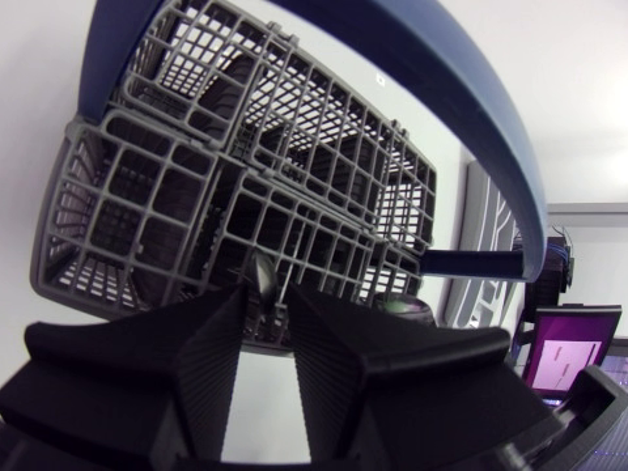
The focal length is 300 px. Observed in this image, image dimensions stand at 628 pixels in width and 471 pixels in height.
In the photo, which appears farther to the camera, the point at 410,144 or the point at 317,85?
the point at 410,144

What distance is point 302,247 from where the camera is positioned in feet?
0.473

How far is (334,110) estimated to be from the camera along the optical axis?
0.144 m

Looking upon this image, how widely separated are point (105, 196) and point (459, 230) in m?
0.575

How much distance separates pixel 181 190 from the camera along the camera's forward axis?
102 mm

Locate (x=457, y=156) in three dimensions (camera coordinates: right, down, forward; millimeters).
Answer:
(288, -148, 524)

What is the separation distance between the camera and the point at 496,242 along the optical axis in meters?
0.657

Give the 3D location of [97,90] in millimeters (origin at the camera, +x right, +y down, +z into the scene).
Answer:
(-55, -38, 55)

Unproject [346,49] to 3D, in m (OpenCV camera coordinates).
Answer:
(0.049, -0.234, 0.323)

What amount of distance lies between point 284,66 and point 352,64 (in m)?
0.256

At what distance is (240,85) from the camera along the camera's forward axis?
0.110 metres

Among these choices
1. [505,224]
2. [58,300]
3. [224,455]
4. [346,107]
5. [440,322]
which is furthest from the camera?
[505,224]

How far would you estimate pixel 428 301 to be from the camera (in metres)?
0.459

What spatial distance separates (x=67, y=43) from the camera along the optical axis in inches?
5.22

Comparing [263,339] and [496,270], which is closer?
[263,339]

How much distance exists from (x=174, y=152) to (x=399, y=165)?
138mm

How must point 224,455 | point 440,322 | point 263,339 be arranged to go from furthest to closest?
point 440,322, point 224,455, point 263,339

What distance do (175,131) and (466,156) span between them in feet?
2.012

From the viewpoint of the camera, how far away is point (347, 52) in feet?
1.064

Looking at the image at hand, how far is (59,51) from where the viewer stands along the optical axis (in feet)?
0.426

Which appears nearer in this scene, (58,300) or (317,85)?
(58,300)

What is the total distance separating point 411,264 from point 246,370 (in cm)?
17.5

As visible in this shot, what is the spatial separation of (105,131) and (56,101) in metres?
0.147
